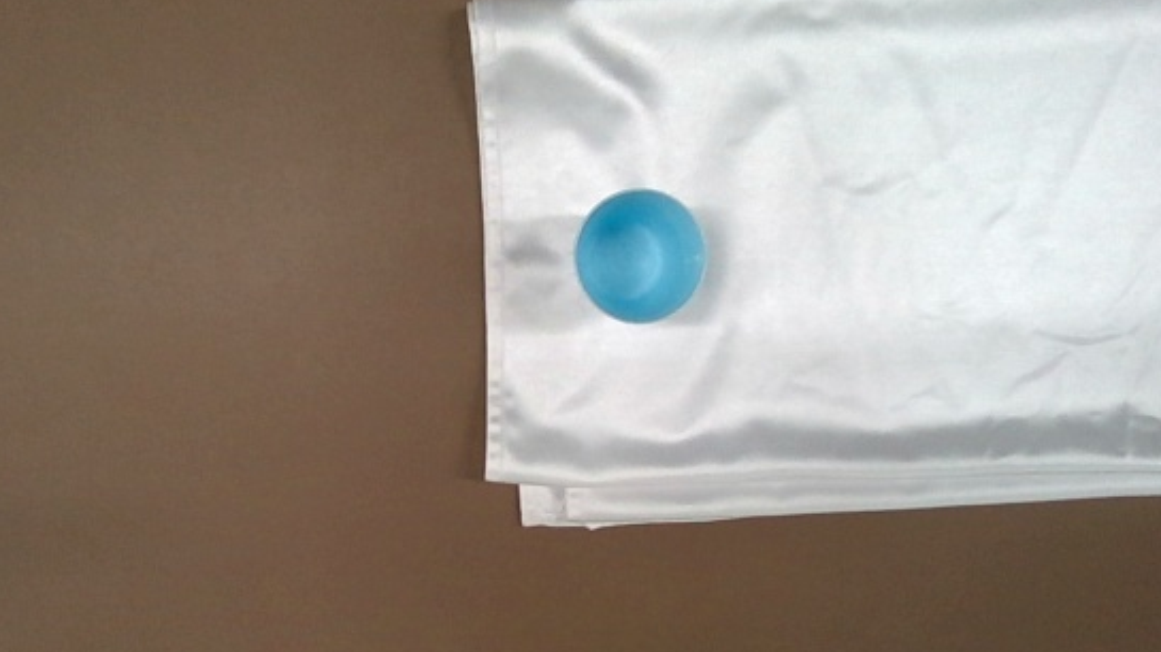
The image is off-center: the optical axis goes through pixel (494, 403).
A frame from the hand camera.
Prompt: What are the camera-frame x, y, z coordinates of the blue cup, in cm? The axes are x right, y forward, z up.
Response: 8.3, 46.2, 8.9

